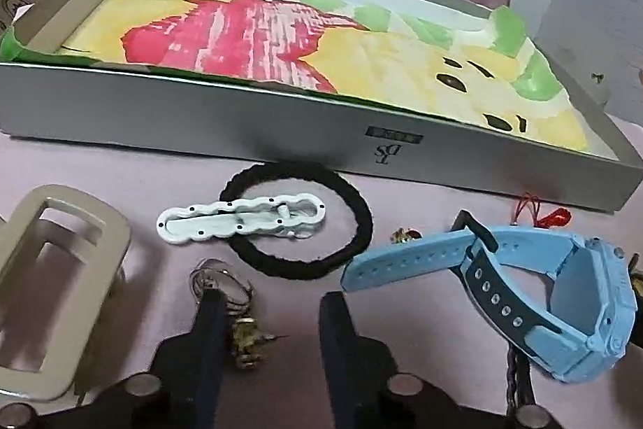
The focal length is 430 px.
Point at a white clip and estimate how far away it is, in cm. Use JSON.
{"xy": [285, 215], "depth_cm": 14.8}
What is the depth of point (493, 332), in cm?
13.7
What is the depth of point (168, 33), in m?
0.238
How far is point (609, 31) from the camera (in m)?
0.941
